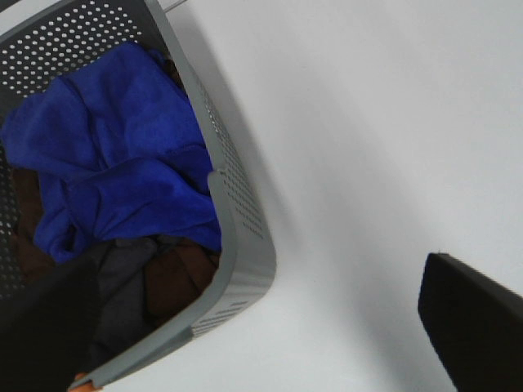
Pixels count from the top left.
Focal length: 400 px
Is the brown cloth at (178, 275) within a radius of 60 centimeters around the gripper fingertips? (yes/no)

Yes

How far is it from the fingertips to the blue towel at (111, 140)?

~37.0 centimeters

